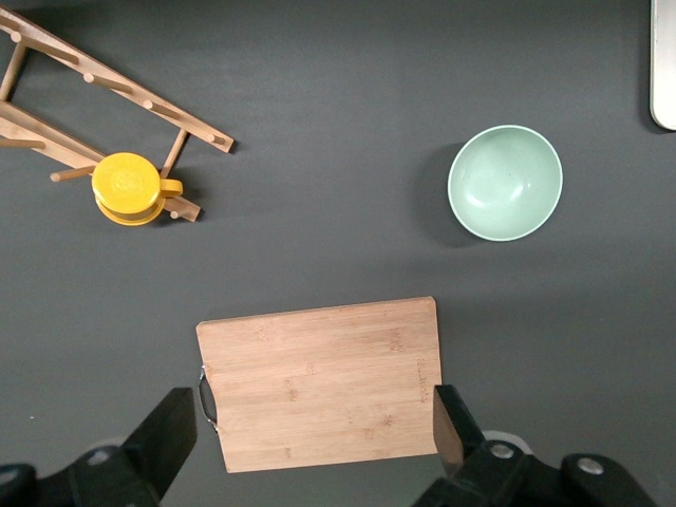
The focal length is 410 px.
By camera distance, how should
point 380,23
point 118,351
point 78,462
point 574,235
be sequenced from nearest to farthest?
1. point 78,462
2. point 380,23
3. point 574,235
4. point 118,351

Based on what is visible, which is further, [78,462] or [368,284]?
[368,284]

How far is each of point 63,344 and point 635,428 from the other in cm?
84.3

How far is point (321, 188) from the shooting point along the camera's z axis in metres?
0.534

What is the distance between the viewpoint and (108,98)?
0.513m

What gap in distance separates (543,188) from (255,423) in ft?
1.646

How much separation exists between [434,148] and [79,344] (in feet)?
1.852

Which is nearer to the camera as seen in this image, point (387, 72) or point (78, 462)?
point (78, 462)

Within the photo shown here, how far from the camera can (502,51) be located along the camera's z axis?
1.632ft

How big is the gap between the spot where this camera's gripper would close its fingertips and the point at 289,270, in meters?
0.400

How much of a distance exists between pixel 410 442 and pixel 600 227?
1.304 ft

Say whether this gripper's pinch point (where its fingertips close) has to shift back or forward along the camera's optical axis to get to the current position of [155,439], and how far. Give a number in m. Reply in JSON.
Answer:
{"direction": "back", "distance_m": 0.045}

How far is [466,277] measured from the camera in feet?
1.825

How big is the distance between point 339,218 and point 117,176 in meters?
0.261

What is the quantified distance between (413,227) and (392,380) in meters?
0.216

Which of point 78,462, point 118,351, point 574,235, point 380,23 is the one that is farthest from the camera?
point 118,351

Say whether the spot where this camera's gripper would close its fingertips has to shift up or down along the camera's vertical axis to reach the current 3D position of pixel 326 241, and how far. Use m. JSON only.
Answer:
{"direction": "up", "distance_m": 0.085}

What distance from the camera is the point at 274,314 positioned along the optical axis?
0.566m

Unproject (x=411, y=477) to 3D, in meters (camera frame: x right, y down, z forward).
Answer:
(0.107, 0.336, 0.621)

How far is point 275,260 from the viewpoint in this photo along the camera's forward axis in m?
0.554

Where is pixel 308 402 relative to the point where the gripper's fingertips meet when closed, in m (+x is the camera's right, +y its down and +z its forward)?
(-0.036, 0.145, 0.419)

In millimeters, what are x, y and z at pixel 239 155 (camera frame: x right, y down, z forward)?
(-131, -132, 527)

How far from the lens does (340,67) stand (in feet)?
1.651

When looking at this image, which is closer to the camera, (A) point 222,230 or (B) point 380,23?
(B) point 380,23

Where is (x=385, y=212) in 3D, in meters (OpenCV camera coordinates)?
(0.058, -0.059, 0.540)

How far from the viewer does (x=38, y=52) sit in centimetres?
50.4

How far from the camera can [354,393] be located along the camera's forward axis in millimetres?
579
